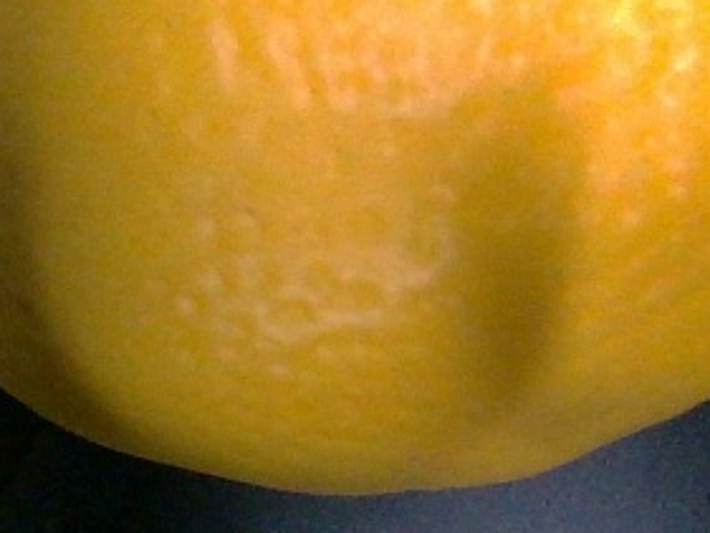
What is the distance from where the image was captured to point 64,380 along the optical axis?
78 millimetres

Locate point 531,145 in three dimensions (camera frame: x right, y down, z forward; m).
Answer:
(0.011, -0.008, 0.062)

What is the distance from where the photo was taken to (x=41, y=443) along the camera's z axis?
95 mm

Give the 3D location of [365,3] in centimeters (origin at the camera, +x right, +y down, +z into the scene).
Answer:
(0.1, -1.6, 6.2)

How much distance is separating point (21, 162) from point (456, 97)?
3.0 centimetres

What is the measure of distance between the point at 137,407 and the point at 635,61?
0.141 ft

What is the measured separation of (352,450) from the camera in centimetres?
7.3

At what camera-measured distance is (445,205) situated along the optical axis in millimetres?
64

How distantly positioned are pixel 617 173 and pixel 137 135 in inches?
1.21

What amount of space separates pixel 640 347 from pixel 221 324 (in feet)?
0.09

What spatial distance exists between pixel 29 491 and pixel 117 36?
46mm

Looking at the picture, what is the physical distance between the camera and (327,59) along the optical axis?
62 mm

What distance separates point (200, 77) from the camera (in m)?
0.06

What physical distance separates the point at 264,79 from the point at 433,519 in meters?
0.07

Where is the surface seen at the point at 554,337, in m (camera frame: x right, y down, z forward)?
(0.013, 0.005, 0.067)

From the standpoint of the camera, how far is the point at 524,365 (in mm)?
68

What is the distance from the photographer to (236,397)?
71 millimetres

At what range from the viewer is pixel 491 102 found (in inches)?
2.43
